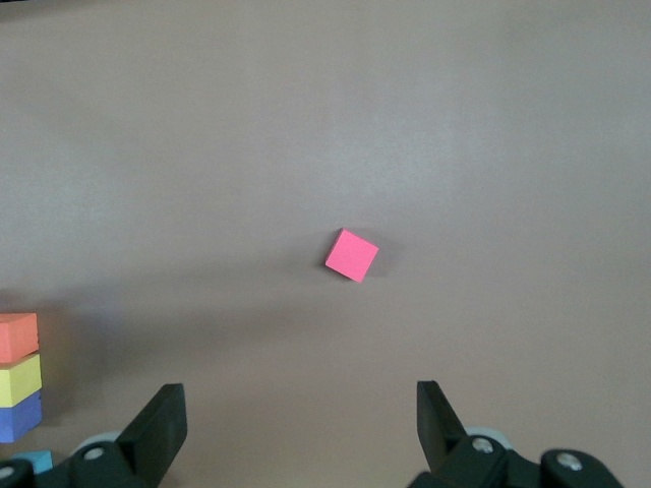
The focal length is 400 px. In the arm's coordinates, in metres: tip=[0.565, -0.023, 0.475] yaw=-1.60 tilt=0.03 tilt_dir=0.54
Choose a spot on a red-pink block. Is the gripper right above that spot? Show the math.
Red-pink block: pixel (351, 256)
Going straight down, the gripper lands at: (323, 256)
Offset right in the image ≈ 0.042 m
Offset up in the image ≈ 0.006 m
Image right, in the arm's axes = (cos(yaw), sin(yaw)) = (cos(-1.60), sin(-1.60)) = (-0.029, -1.000)
Image up, in the arm's axes = (-sin(yaw), cos(yaw)) = (1.000, -0.029)
Move = offset right * image right + offset up * image up = 0.042 * (-0.029, -1.000) + 0.006 * (1.000, -0.029) = (0.005, -0.042) m
Target = tip + move = (0.565, -0.023) + (0.005, -0.042) = (0.570, -0.065) m
Distance to move = sqrt(0.005^2 + (-0.042)^2) = 0.042 m
Lined up (within 0.02 m)? 0.042 >= 0.02, so no
